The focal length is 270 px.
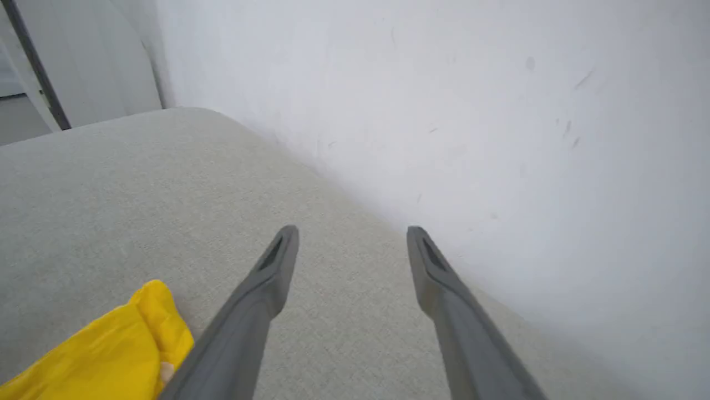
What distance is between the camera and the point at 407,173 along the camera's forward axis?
49.6 centimetres

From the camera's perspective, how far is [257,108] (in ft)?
2.29

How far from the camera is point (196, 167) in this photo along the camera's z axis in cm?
42.7

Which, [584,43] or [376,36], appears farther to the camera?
[376,36]

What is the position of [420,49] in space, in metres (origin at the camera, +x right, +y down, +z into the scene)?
(0.096, -0.214, 0.389)

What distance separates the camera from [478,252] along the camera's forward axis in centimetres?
47.3

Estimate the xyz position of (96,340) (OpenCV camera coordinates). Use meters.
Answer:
(-0.198, 0.109, 0.201)

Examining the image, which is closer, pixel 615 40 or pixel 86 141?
pixel 615 40

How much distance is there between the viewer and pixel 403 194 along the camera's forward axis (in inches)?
20.52

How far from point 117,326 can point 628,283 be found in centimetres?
57.7

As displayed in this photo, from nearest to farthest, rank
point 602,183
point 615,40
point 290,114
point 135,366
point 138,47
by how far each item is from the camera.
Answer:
1. point 135,366
2. point 615,40
3. point 602,183
4. point 290,114
5. point 138,47

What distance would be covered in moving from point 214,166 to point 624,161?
1.828ft

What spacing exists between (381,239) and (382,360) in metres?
0.17

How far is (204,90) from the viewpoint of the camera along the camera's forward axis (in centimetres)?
82.5

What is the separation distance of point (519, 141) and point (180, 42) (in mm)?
948

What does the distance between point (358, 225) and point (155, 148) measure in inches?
14.02

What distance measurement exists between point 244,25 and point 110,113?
742mm

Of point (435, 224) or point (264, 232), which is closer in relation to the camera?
point (264, 232)

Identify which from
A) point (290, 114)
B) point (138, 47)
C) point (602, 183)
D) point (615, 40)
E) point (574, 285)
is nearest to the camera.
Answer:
point (615, 40)

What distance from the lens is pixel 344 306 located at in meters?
0.30

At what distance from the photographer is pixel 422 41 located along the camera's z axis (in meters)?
0.38

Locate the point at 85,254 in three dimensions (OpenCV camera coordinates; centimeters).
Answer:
(-27.6, 5.7, 27.1)

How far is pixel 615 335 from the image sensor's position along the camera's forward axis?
0.39 m
